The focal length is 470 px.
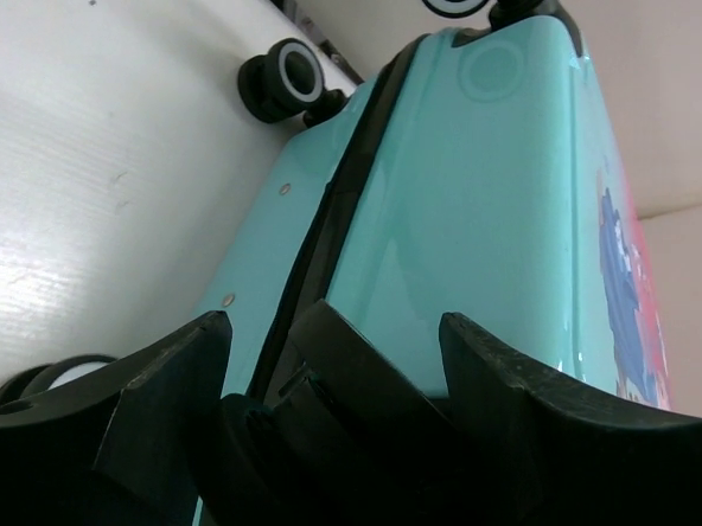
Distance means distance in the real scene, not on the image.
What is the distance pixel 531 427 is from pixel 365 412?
0.043 meters

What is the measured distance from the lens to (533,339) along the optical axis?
0.502ft

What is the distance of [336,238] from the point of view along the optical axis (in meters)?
0.229

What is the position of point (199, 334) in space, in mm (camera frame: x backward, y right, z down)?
(-122, -40, 19)

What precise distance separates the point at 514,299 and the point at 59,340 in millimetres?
218

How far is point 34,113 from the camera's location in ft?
0.795

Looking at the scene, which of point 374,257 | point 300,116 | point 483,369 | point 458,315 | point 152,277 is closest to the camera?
point 483,369

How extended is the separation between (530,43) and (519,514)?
0.244 meters

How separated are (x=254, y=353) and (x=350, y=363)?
11.8 centimetres

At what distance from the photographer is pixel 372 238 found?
0.216 metres

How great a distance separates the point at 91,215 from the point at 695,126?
2.379 ft

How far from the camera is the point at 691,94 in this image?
56.5 cm

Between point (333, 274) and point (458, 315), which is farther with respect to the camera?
point (333, 274)

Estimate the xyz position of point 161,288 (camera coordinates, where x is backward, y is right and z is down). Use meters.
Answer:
(-0.282, -0.115, 0.016)

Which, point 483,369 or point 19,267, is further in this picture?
point 19,267

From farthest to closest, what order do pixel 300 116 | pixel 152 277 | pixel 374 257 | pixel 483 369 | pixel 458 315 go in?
pixel 300 116, pixel 152 277, pixel 374 257, pixel 458 315, pixel 483 369

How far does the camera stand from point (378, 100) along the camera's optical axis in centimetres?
29.2

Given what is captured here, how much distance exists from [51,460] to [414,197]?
183 millimetres

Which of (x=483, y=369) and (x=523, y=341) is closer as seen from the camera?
(x=483, y=369)

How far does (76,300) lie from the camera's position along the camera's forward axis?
24.2 centimetres

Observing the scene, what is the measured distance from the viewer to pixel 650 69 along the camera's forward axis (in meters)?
0.530

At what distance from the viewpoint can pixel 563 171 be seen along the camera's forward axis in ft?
0.644

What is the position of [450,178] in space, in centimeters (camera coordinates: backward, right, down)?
(-21.8, 4.6, -4.0)
